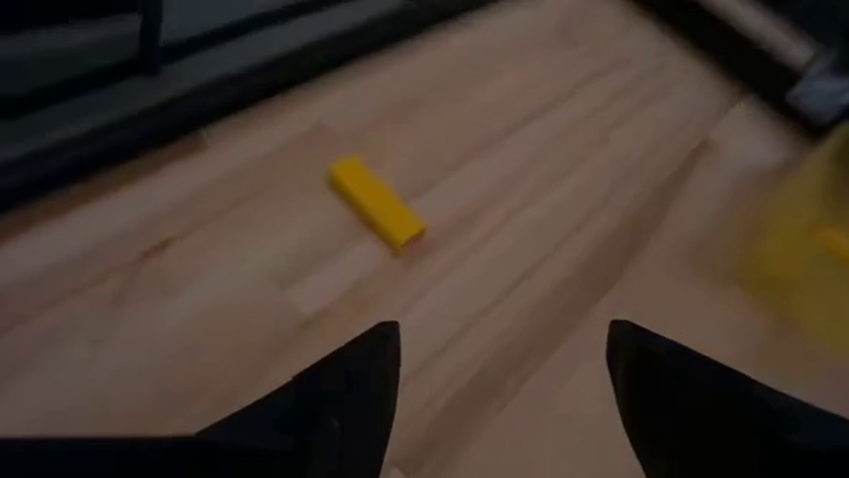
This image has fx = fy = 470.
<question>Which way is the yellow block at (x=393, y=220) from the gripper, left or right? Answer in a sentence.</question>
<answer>I'd say left.</answer>
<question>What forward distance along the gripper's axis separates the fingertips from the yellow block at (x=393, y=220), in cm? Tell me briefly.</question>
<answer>20.3 centimetres from the fingertips.</answer>
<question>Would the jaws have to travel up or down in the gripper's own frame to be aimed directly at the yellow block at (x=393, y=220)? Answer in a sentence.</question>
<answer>Move the gripper down.</answer>
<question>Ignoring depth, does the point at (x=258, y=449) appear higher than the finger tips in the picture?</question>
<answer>No.</answer>
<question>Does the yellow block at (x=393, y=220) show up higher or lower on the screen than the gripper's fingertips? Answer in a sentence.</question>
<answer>In the picture, the yellow block at (x=393, y=220) appears higher than the gripper's fingertips.</answer>
